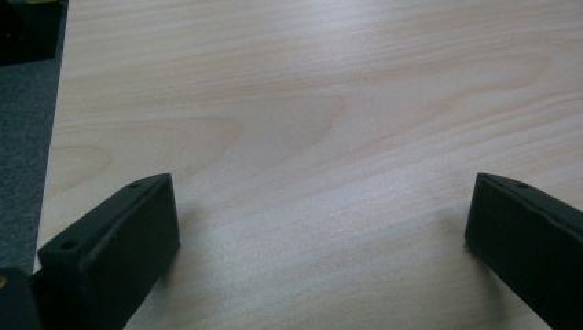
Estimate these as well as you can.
Is the point at 322,194 more remote from the camera than the point at 65,303? Return a boolean. True
Tell me how far into the scene the point at 44,215 sits, measured from the camera. (Unit: centimetres) 10.1 centimetres.
Tell me the distance between the camera and the point at 332,249. (Unit: centimetres) 9.6 centimetres.
